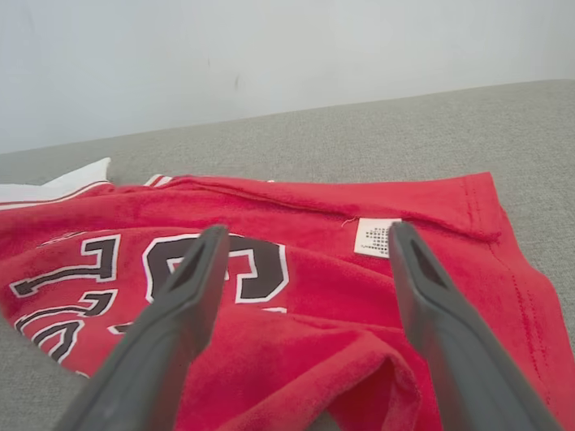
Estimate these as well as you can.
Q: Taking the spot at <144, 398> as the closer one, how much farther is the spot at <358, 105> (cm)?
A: 38.4
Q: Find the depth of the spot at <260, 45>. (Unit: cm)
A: 57.8
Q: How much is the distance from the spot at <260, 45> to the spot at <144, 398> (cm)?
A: 58.1
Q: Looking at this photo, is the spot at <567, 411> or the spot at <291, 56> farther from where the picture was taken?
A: spot at <291, 56>
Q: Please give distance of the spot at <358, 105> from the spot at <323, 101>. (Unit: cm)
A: 17.4
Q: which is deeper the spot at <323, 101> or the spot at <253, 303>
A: spot at <323, 101>
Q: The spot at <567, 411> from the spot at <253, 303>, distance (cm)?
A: 15.4
